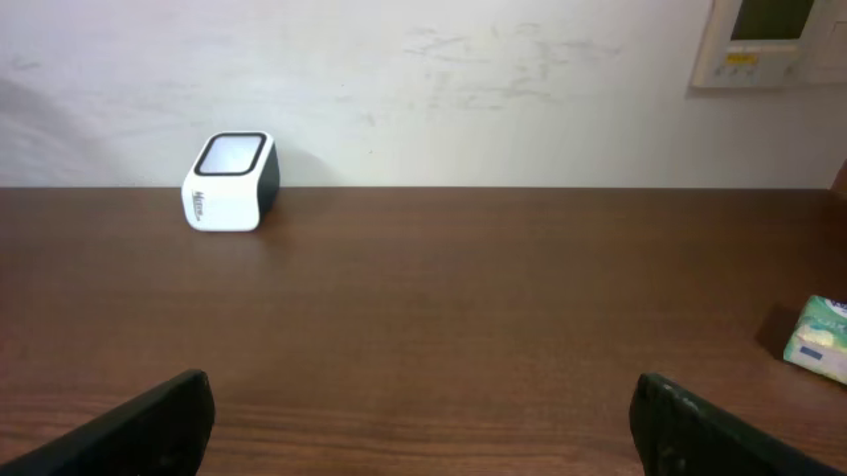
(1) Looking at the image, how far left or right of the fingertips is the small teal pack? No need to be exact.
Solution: 288 millimeters right
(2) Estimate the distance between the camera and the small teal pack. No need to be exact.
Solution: 311 millimeters
